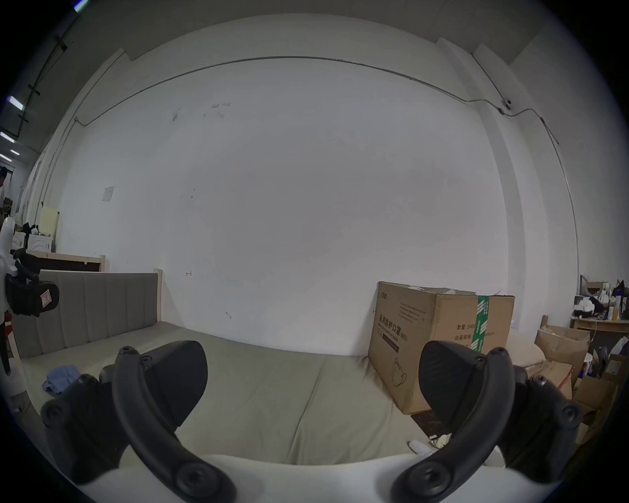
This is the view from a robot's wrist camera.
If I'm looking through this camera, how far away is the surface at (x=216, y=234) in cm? roughly 114.6 cm
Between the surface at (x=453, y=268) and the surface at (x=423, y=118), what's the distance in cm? roughly 130.7 cm
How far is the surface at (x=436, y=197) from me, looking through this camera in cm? roughly 119.7 cm
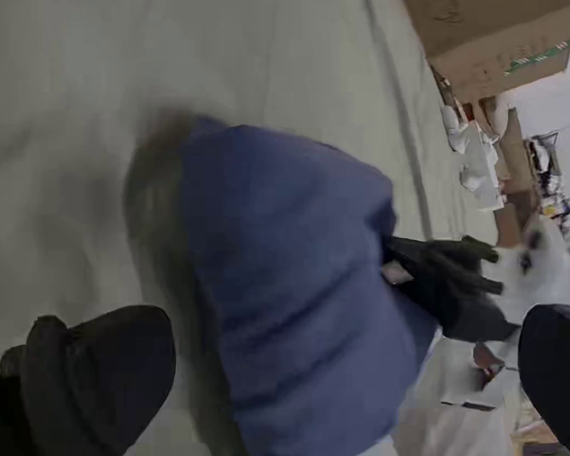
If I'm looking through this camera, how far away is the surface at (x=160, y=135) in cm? roughly 14.1 cm
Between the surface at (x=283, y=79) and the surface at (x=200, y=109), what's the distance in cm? roughly 8.5 cm
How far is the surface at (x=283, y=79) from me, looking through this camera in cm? roughly 21.4 cm
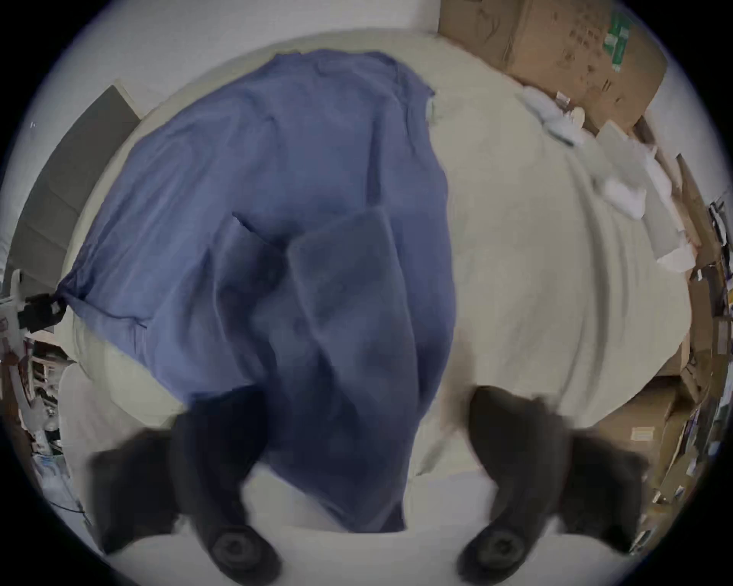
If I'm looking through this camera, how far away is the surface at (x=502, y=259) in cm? roughly 14.1 cm
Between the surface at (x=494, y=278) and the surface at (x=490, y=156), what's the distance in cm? roughly 11.1 cm
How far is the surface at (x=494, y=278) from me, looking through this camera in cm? roughly 14.3 cm
